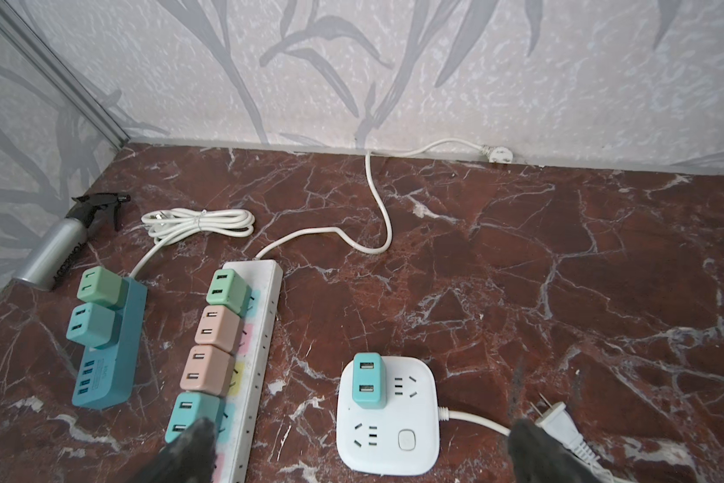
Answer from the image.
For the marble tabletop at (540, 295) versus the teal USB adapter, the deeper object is the marble tabletop.
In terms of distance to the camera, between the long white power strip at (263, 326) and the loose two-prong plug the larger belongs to the long white power strip.
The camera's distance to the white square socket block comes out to 27.1 cm.
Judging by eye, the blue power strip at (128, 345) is 39.0 cm from the camera.
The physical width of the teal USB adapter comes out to 2.9 cm.
